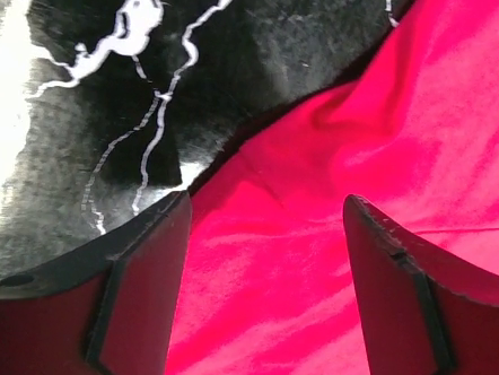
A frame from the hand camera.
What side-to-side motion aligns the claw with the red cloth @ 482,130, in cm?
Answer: right by 9.3cm
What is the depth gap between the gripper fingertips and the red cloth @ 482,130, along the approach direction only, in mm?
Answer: approximately 48mm
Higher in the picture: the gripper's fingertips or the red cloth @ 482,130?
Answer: the red cloth @ 482,130
